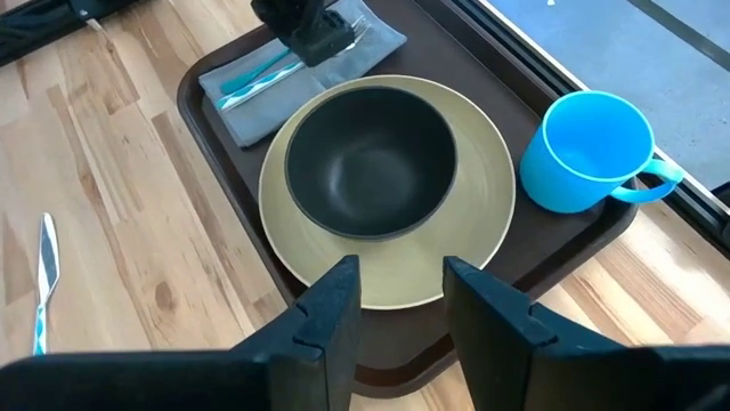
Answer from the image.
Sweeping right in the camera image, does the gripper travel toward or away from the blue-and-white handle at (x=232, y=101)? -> away from
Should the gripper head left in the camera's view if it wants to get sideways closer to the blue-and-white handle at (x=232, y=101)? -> yes
